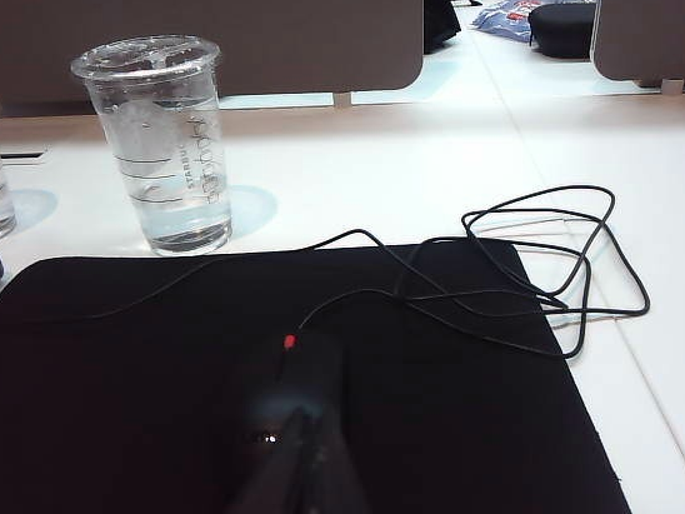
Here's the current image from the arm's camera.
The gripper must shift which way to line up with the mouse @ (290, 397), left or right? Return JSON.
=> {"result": "left"}
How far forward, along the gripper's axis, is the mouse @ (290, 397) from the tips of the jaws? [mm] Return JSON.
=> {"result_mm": 113}
